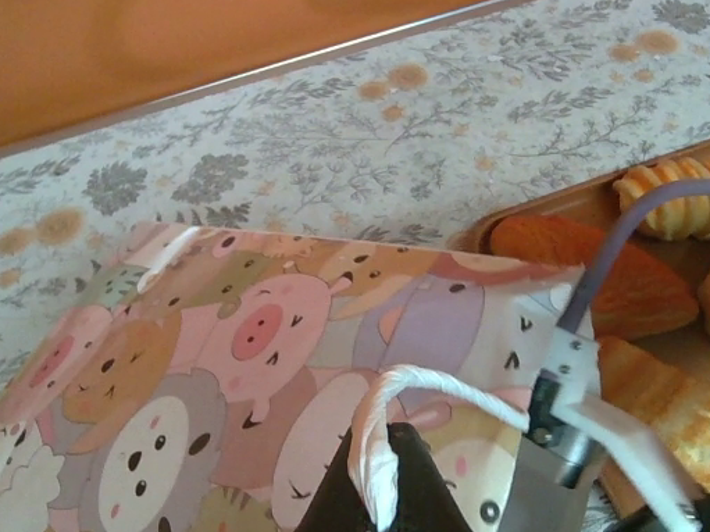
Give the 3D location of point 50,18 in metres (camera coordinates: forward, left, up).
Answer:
(0.491, 0.275, 0.224)

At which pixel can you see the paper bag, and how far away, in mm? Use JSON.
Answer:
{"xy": [231, 374], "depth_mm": 215}

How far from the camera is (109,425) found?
23.4 cm

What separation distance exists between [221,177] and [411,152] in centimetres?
17.4

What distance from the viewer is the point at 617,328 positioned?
1.167 feet

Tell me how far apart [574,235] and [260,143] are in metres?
0.295

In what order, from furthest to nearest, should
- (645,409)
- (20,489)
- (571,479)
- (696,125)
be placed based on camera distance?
(696,125) > (645,409) > (20,489) > (571,479)

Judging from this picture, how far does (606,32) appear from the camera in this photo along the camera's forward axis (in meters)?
0.558

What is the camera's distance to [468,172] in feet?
1.549

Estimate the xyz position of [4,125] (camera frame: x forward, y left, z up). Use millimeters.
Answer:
(552, 354, 142)

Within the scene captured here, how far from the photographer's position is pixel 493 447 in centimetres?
14.0

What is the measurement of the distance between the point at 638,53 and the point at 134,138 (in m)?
0.512

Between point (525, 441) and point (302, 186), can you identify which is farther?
point (302, 186)

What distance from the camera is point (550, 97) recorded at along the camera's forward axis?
0.514m

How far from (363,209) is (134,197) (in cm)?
20.8

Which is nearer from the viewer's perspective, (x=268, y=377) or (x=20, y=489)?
(x=268, y=377)

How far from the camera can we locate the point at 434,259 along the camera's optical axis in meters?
0.213

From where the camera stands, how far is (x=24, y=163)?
0.527 metres
